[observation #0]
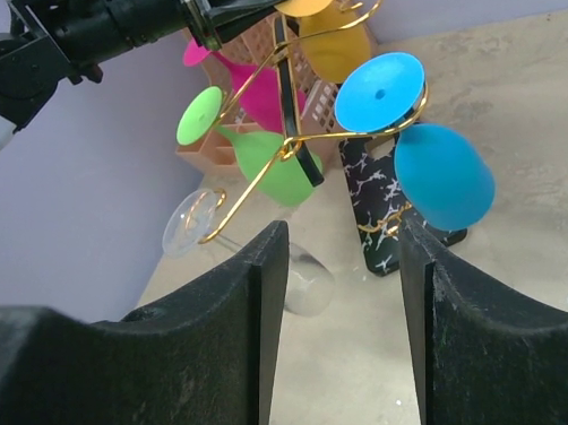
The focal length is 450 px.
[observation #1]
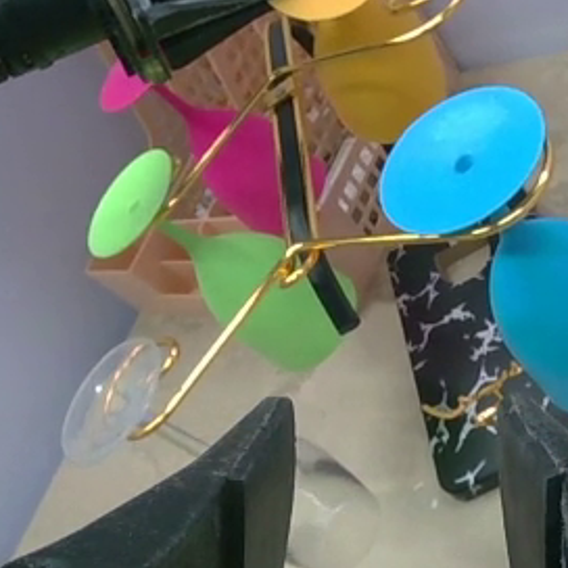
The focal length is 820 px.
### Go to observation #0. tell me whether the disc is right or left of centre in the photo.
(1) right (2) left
(1) right

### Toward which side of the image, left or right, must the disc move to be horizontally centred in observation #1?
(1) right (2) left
(2) left

